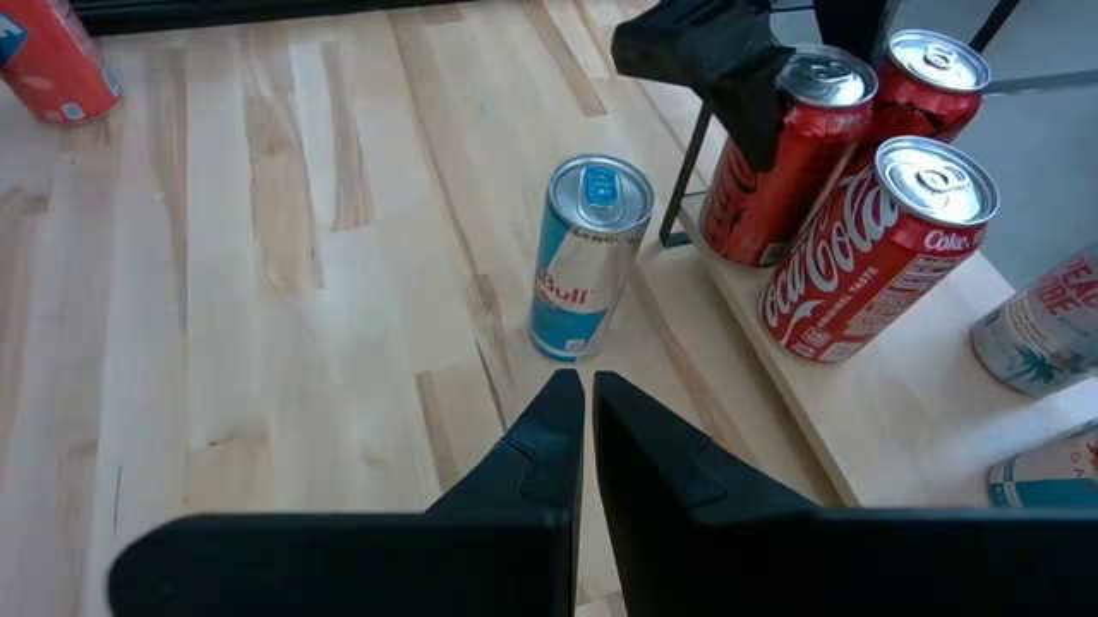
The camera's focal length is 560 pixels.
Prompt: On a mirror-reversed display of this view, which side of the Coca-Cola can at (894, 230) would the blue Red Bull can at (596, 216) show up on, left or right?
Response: Right.

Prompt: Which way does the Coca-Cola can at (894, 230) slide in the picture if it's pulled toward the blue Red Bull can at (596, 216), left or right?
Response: Left.

